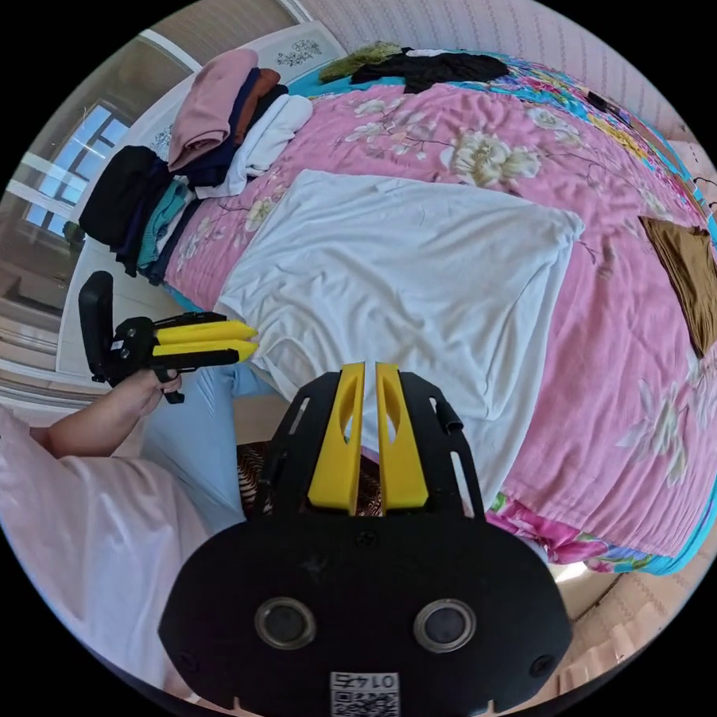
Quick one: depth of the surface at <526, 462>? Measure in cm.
The depth is 14.5 centimeters.

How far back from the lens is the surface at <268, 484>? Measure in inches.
Its depth is about 2.4 inches.

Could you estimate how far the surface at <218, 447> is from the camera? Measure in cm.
30.5 centimeters or so.

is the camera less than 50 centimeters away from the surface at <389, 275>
Yes

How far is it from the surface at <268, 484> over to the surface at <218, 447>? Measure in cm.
Roughly 33.2 centimeters in a straight line.

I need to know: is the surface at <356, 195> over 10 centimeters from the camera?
Yes

